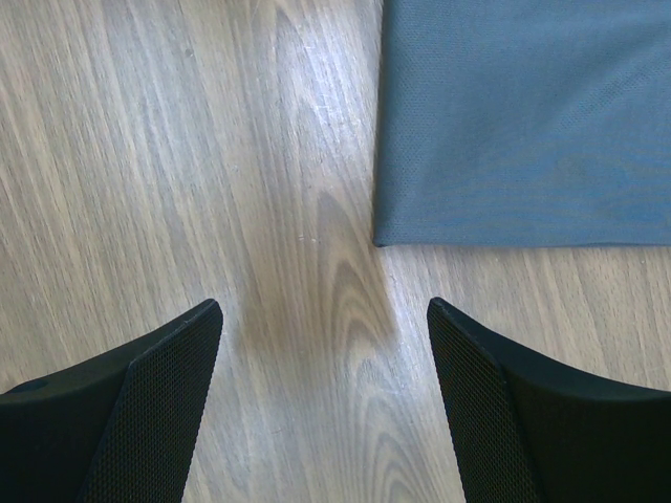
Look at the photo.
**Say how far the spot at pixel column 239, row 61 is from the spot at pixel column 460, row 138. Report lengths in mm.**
roughly 111 mm

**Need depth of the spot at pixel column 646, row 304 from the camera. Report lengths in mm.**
About 216 mm.

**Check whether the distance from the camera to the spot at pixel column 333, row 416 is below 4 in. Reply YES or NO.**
NO

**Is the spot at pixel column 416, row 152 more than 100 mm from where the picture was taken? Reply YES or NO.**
YES

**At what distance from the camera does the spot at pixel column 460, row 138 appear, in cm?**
Somewhere near 18.9 cm.

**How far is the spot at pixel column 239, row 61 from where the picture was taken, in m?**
0.196 m, roughly.

